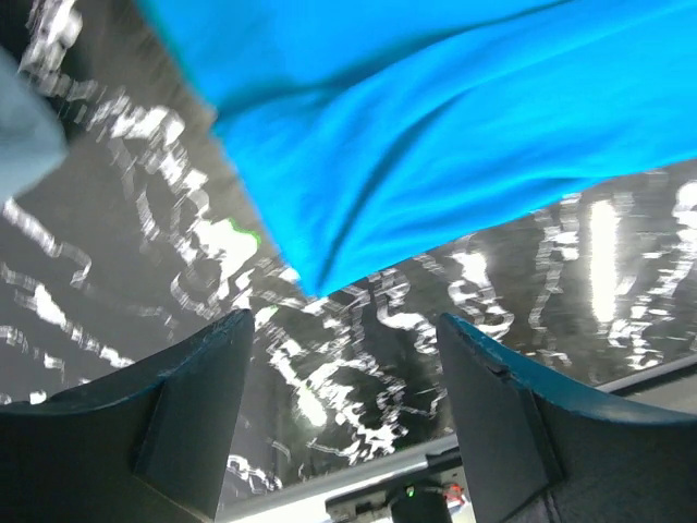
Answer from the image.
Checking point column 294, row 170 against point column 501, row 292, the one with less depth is point column 294, row 170.
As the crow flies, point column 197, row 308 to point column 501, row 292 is 21.7 cm.
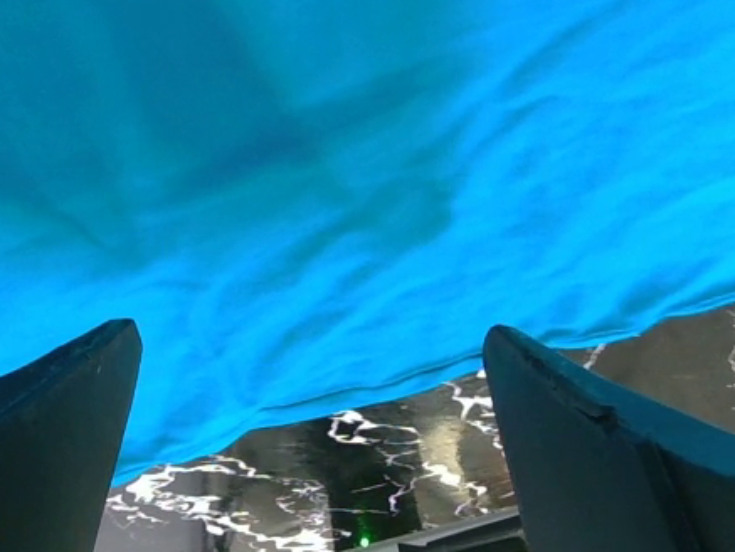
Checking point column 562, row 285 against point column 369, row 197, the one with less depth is point column 369, row 197.
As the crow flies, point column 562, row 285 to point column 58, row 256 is 13.7 cm.
